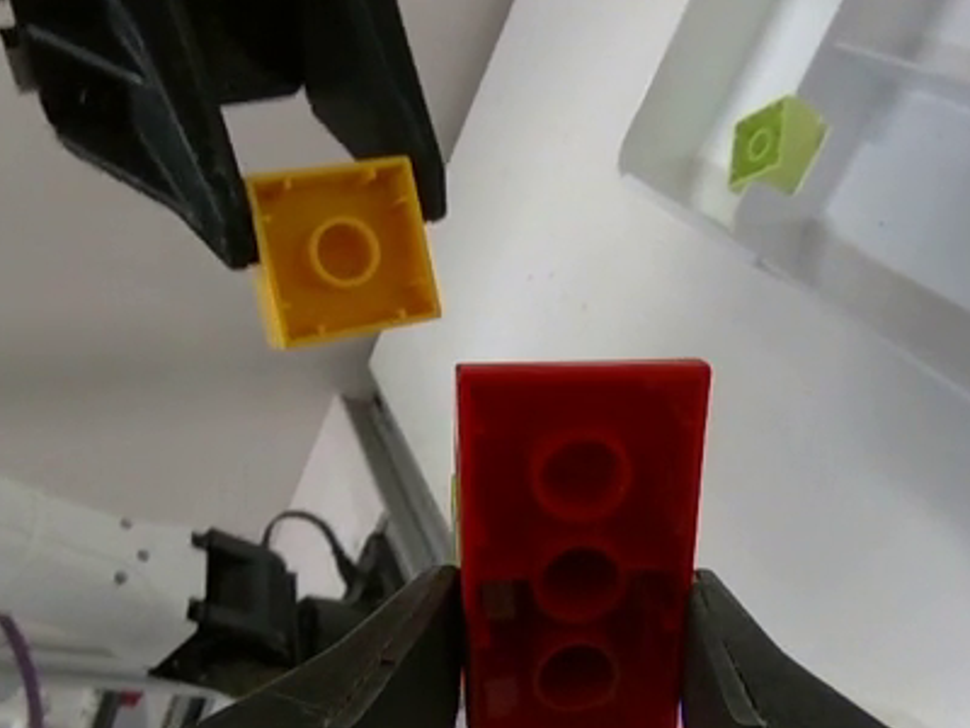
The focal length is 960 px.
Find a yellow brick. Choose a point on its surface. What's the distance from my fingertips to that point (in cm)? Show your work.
Where the fingertips would meet: pixel (570, 589), depth ≈ 14.9 cm
Yellow brick: pixel (340, 251), depth ≈ 18.1 cm
Forward = object depth - fingertip depth = 18.1 - 14.9 = 3.2 cm
Right of the fingertips ≈ -4.5 cm
Down from the fingertips ≈ -6.0 cm
Total distance = √(forward² + right² + down²) = √(3.2² + (-4.5)² + (-6.0)²) = 8.2 cm
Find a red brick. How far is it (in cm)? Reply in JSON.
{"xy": [580, 559], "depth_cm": 12.6}
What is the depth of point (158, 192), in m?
0.193
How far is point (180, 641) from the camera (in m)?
0.510
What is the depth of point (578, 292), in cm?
53.8
